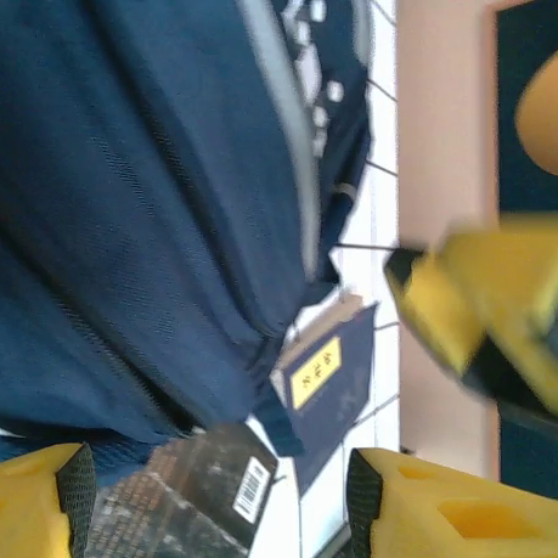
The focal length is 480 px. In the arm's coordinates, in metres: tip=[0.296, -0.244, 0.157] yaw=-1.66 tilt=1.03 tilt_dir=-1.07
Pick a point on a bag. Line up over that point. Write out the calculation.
Bag: at (140, 297)
Going straight down, the gripper lands at: (1, 415)
Gap right in the image ≈ 0.022 m
Gap up in the image ≈ 0.035 m
Image right, in the arm's axes = (cos(yaw), sin(yaw)) = (cos(-1.66), sin(-1.66)) = (-0.089, -0.996)
Image up, in the arm's axes = (-sin(yaw), cos(yaw)) = (0.996, -0.089)
Move = gap right · image right + gap up · image up = 0.022 · (-0.089, -0.996) + 0.035 · (0.996, -0.089) = (0.033, -0.025) m
Target = tip + move = (0.296, -0.244) + (0.033, -0.025) = (0.329, -0.269) m
Length of the move = √(0.033² + (-0.025)²) = 0.041 m
Lined up to begin with (within 0.02 m)? 0.041 ≥ 0.02, so no
